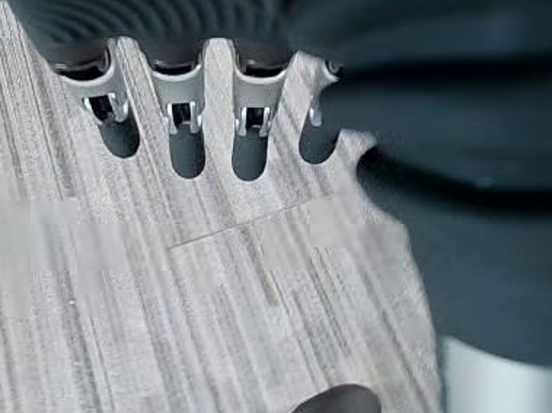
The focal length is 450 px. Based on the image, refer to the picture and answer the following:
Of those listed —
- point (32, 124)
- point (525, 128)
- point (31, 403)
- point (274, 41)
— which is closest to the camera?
point (525, 128)

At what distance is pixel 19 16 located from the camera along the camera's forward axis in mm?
77

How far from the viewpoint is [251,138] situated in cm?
17.1

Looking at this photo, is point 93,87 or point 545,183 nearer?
point 545,183

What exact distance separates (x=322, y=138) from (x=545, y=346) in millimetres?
99

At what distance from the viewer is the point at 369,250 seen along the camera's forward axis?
0.606m

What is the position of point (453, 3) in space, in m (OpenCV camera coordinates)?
(0.020, -0.023, 0.055)

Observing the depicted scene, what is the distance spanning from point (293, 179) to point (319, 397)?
0.941 feet

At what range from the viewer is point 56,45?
0.086 metres

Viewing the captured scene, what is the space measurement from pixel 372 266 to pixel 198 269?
0.226 metres

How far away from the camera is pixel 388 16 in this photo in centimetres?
6.0

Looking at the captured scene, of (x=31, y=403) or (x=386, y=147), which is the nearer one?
(x=386, y=147)

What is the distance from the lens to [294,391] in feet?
1.803

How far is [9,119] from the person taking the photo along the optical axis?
26.89 inches

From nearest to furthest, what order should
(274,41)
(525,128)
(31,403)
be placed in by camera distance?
1. (525,128)
2. (274,41)
3. (31,403)

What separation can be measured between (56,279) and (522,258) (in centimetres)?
63.2

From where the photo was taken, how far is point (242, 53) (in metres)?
0.110

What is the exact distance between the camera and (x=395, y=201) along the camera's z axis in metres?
0.076

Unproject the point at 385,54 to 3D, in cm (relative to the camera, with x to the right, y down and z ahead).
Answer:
(1.5, -2.1, 6.5)

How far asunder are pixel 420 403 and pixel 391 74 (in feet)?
1.833

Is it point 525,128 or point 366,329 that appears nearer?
point 525,128

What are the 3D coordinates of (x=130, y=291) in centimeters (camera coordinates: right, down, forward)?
(-19.5, 11.5, 59.1)

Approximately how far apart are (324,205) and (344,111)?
559 mm
